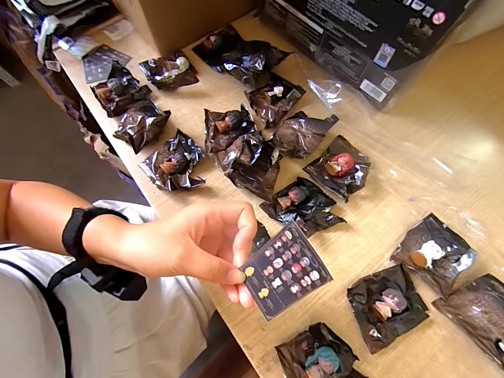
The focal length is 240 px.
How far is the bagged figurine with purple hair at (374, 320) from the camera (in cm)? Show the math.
Edges: (367, 274), (401, 335)
Actual size ≈ 8.7 cm
Apparent size = √((401 − 367)² + (335 − 274)²) = 70 px
Depth = focal length × actual size ÷ apparent size = 240 × 8.7 ÷ 70 = 29.8 cm
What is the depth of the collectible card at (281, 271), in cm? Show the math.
Edges: (249, 291), (314, 248)
Actual size ≈ 5.6 cm
Apparent size = √((314 − 249)² + (291 − 248)²) = 78 px
Depth = focal length × actual size ÷ apparent size = 240 × 5.6 ÷ 78 = 17.2 cm
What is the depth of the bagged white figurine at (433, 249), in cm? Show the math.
Edges: (407, 231), (460, 274)
Actual size ≈ 9.1 cm
Apparent size = √((460 − 407)² + (274 − 231)²) = 68 px
Depth = focal length × actual size ÷ apparent size = 240 × 9.1 ÷ 68 = 32.1 cm
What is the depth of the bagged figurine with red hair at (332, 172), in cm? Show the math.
Edges: (323, 151), (362, 188)
Actual size ≈ 8.1 cm
Apparent size = √((362 − 323)² + (188 − 151)²) = 54 px
Depth = focal length × actual size ÷ apparent size = 240 × 8.1 ÷ 54 = 36.0 cm
